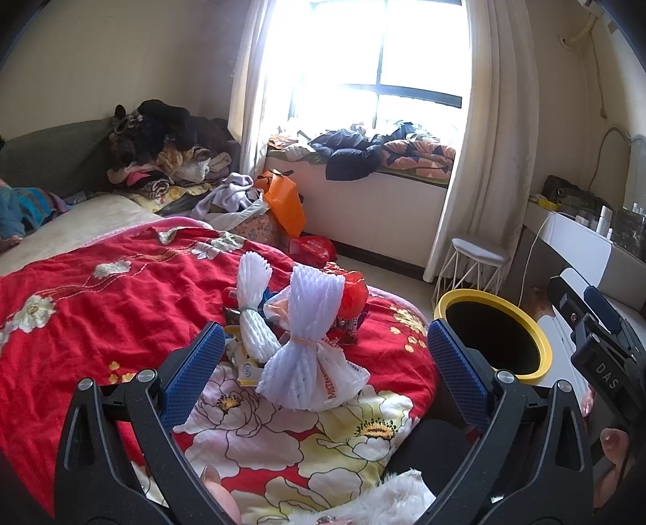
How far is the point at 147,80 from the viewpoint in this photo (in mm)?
1419

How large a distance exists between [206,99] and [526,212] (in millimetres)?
2965

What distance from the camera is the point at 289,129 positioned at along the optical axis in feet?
6.91

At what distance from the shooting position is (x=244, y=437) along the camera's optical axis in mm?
184

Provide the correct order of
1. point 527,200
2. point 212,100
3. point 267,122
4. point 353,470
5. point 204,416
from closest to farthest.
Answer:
1. point 353,470
2. point 204,416
3. point 527,200
4. point 267,122
5. point 212,100

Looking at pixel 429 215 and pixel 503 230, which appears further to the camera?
pixel 429 215

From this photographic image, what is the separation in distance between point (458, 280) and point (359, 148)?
1033mm

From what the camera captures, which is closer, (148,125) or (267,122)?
(148,125)

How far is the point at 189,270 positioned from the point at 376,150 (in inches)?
53.46

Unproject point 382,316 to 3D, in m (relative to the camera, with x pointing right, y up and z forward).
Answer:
(0.104, -0.102, 0.412)

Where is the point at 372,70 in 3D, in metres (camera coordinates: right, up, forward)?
(0.482, 1.792, 1.861)

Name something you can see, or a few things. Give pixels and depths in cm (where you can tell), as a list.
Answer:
- yellow-rimmed black bin [494,335]: 46.0 cm
- white plastic bag [343,382]: 22.8 cm
- red wrapper [354,297]: 28.3 cm
- red floral quilt [101,307]

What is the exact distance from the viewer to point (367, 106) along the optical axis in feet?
6.64

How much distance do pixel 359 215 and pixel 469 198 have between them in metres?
0.76

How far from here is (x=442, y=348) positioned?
91mm

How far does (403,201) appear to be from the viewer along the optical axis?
152.0cm

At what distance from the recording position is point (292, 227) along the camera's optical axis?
1690 millimetres

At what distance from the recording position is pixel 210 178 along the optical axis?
1.66 metres
